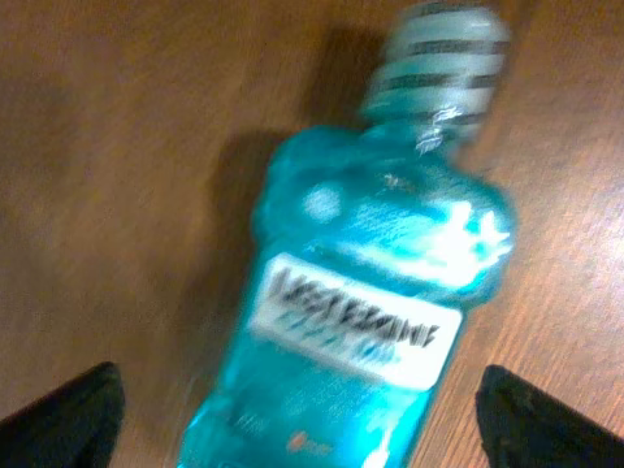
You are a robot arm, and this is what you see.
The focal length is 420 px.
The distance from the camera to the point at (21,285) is 6.5 in.
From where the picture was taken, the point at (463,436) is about 6.2 in away.
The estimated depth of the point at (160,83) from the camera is 6.1 in.
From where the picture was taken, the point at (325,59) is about 6.0 in away.
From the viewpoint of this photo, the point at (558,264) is 5.9 in away.
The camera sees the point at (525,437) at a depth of 3.0 in.
